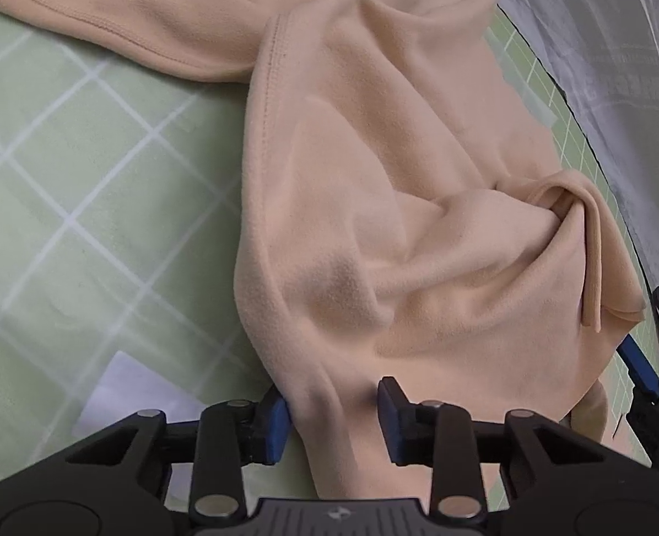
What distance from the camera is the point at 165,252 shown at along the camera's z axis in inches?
5.93

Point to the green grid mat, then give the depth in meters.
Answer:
(36, 197), 0.124 meters

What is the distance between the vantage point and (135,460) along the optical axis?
2.73 inches

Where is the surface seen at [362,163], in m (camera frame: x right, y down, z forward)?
(0.014, -0.045, 0.173)

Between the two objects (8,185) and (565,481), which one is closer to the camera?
(565,481)

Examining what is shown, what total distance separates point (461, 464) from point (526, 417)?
2.9 centimetres

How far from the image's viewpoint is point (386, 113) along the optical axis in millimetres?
188

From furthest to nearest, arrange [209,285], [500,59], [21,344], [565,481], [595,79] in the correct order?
[595,79], [500,59], [209,285], [21,344], [565,481]

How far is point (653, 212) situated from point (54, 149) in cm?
63.1

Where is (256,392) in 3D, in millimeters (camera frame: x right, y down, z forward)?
(-31, 51, 165)

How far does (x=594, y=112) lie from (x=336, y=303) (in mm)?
443

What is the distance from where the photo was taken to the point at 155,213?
150mm

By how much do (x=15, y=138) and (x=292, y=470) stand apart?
7.06 inches

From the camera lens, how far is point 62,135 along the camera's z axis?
130mm

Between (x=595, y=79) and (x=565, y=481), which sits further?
(x=595, y=79)

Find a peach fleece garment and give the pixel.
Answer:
[394,197]

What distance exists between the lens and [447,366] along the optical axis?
17.9cm

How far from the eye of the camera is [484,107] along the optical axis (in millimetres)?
262

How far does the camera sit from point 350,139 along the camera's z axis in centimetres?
17.5
